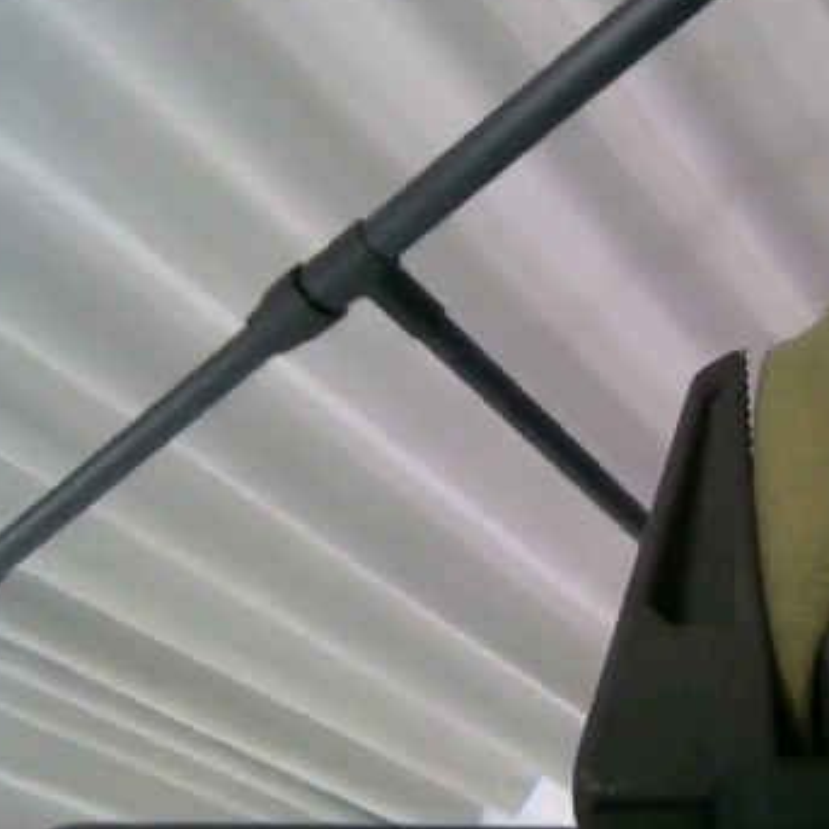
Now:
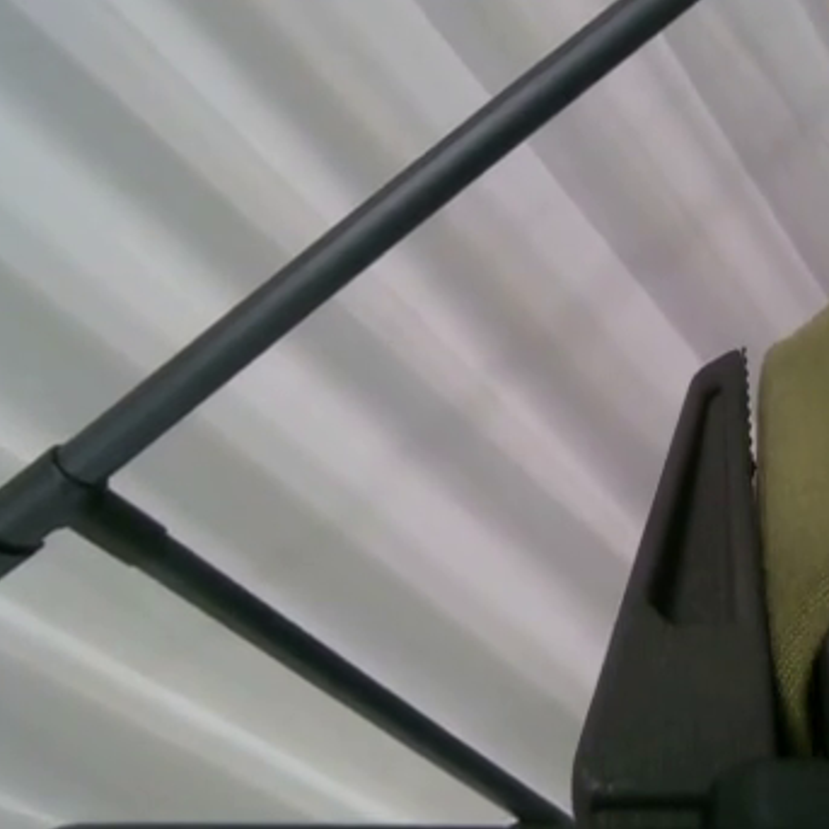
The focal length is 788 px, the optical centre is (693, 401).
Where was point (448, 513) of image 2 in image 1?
[662, 331]
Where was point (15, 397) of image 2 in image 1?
[302, 184]
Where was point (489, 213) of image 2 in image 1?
[732, 20]
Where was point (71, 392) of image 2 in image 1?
[345, 183]
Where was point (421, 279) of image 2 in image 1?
[657, 89]
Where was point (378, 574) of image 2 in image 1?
[594, 381]
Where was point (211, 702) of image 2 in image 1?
[449, 473]
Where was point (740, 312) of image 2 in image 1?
out of view
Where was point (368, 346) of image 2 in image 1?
[601, 157]
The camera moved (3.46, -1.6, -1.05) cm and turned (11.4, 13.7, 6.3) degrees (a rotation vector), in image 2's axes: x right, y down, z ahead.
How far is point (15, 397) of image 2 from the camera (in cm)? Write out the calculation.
Match in image 1: (302, 184)
Lens distortion: too large to triangulate
Depth by eye ≈ 85.7 cm
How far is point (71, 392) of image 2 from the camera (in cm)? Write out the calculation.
Match in image 1: (345, 183)
Lens distortion: too large to triangulate
Depth by eye ≈ 87.9 cm
